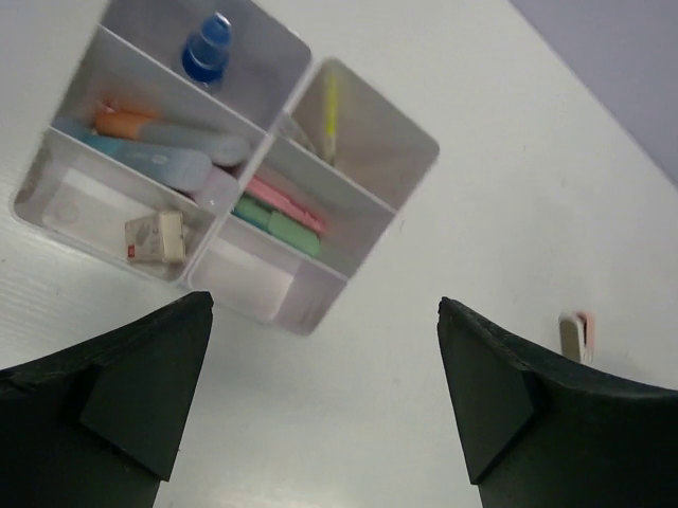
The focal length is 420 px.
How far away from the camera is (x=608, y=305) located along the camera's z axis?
57.8 centimetres

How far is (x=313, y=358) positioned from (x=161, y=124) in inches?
8.70

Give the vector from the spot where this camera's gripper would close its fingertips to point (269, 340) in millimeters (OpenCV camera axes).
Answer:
(-52, 52, 198)

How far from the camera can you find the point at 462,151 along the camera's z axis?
0.453 metres

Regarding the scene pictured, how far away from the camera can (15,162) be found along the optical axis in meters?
0.268

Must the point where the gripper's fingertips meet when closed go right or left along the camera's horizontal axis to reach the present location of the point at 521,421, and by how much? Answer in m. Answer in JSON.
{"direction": "right", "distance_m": 0.041}

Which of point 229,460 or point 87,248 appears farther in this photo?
point 229,460

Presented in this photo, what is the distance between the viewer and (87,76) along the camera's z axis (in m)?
0.214

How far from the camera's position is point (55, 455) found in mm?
70

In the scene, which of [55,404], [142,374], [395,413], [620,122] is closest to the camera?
[55,404]

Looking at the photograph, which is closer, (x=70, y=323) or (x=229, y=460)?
(x=70, y=323)

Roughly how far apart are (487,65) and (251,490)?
1.629 feet

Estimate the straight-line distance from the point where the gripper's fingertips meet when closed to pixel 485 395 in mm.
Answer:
67

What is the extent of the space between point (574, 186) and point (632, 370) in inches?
11.55

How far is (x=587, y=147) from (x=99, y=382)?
640 mm

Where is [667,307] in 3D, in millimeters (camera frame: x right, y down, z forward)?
(525, 79, 656)

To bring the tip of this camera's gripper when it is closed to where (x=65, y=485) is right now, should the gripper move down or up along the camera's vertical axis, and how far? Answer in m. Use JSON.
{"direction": "down", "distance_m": 0.025}

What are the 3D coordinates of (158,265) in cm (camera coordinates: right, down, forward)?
(-12.5, 0.5, 28.6)

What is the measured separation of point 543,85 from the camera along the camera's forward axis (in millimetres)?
520

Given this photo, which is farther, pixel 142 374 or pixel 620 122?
pixel 620 122

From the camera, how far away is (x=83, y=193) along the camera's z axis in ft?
0.927

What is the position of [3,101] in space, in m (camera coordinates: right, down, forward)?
(-0.216, -0.101, 0.265)

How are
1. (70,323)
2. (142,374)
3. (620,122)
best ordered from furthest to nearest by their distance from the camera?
(620,122)
(70,323)
(142,374)

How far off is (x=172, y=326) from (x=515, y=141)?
1.586 feet

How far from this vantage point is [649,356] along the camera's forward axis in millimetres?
628

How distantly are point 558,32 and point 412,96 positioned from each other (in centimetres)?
24.4

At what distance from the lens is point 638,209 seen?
2.032 ft
